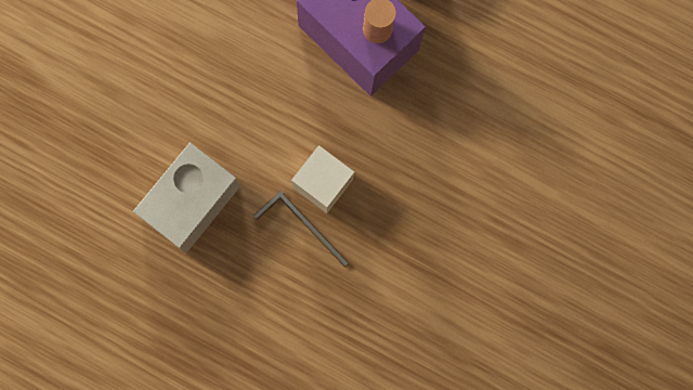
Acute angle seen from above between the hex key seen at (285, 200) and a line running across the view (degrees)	47
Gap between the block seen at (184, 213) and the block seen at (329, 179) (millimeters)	38
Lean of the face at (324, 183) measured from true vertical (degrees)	90
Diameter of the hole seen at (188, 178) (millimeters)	20
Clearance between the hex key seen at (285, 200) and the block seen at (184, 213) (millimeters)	20
